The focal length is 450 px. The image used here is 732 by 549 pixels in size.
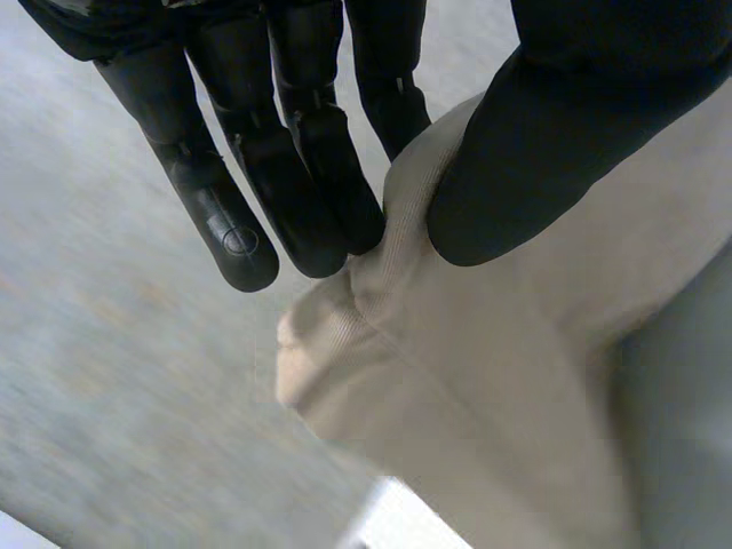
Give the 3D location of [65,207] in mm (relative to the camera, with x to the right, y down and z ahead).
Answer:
(-405, -95, 598)

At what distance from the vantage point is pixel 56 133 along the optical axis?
0.60m

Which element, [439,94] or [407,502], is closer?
[407,502]

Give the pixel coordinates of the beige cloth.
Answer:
(515,379)

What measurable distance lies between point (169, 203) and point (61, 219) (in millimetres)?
142

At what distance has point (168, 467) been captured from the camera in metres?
0.59

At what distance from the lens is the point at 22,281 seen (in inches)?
23.02

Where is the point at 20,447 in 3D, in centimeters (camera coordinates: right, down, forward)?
(-44.4, 21.7, 56.9)

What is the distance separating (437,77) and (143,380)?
0.60 meters

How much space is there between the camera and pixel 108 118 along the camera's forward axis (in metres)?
0.61

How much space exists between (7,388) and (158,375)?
187mm

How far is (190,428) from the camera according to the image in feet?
1.95

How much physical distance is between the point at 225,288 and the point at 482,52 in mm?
520

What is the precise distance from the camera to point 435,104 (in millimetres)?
667

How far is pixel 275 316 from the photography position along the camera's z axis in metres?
0.62

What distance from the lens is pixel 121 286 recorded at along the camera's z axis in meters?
0.60
